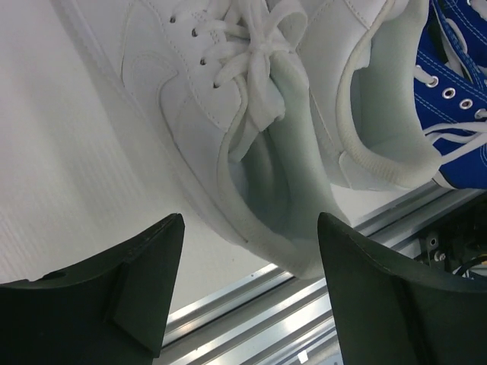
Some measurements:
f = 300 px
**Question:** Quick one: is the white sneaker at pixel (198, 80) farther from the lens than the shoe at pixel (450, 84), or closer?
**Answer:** Closer

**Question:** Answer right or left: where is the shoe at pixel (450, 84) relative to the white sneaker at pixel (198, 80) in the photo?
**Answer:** Right

